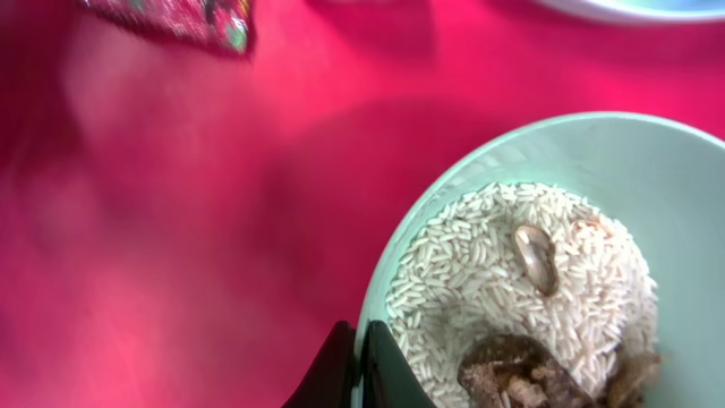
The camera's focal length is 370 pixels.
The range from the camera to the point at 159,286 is 12 cm.
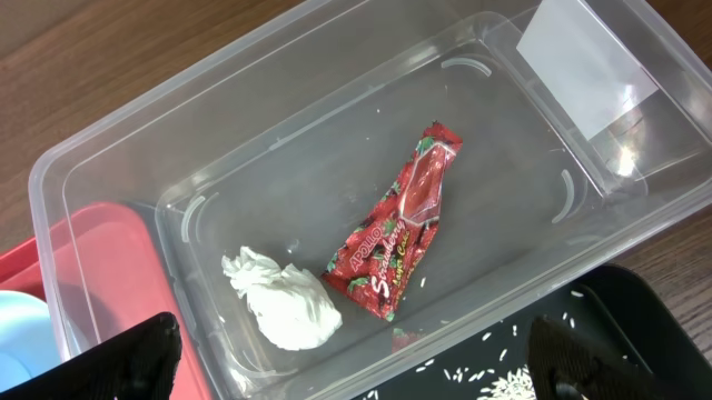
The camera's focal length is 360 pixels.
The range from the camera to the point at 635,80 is 18 cm.
